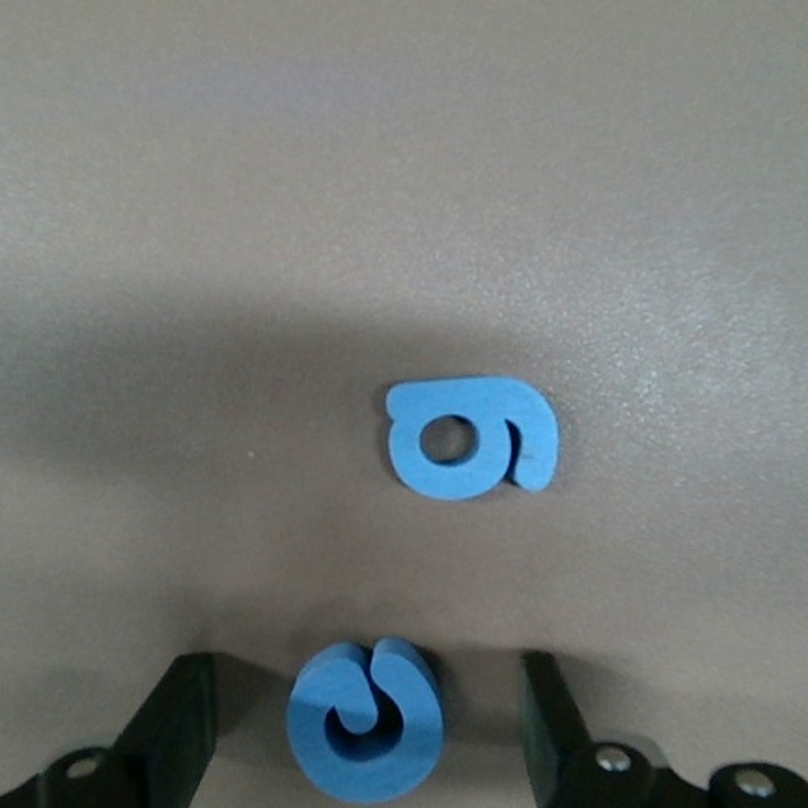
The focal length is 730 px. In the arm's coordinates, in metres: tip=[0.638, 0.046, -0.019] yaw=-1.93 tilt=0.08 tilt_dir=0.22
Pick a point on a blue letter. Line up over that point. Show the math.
Blue letter: pixel (364, 719)
Where the gripper would land: (364, 680)
Gap right in the image ≈ 0.002 m
Gap up in the image ≈ 0.000 m
Image right, in the arm's axes = (cos(yaw), sin(yaw)) = (cos(-1.93), sin(-1.93)) = (-0.352, -0.936)
Image up, in the arm's axes = (-sin(yaw), cos(yaw)) = (0.936, -0.352)
Move = gap right · image right + gap up · image up = 0.002 · (-0.352, -0.936) + 0.000 · (0.936, -0.352) = (-0.001, -0.002) m
New position = tip + move = (0.638, 0.046) + (-0.001, -0.002) = (0.637, 0.044) m
Distance to move = √((-0.001)² + (-0.002)²) = 0.002 m
Lined up before the move (within 0.02 m)? 0.002 < 0.02, so yes
